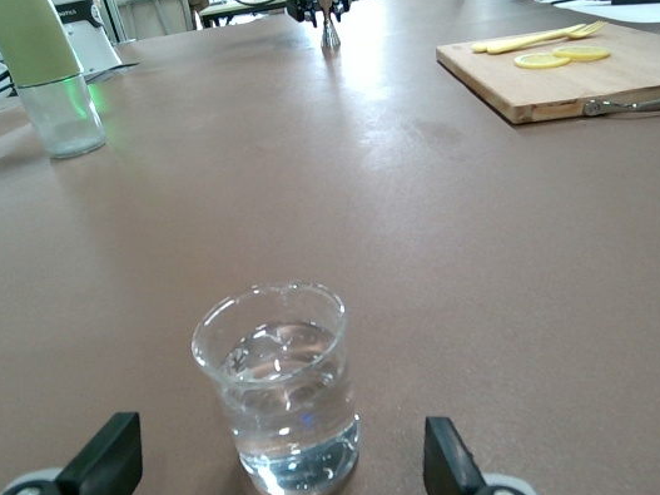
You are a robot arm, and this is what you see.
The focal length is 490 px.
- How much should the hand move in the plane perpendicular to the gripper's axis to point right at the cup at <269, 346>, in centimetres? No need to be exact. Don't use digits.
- one centimetre left, two centimetres up
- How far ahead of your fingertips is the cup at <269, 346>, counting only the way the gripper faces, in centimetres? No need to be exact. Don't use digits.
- two centimetres
